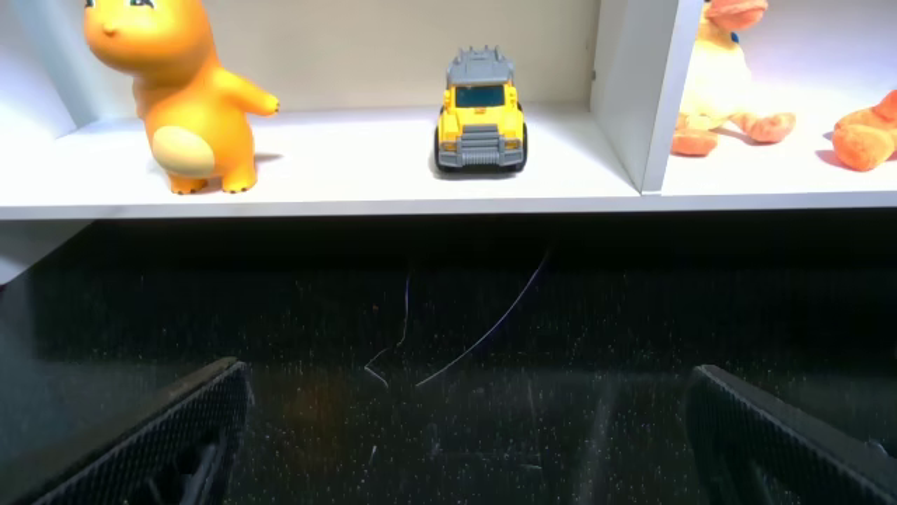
Q1. Exchanging the orange toy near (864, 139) with the yellow toy truck, does the yellow toy truck travel toward the image's right or left side? Format: JSON
A1. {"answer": "right"}

Q2. A bar sliding in from the left side of the image would reach which one last, the orange toy or the yellow toy truck? Format: JSON
A2. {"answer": "the orange toy"}

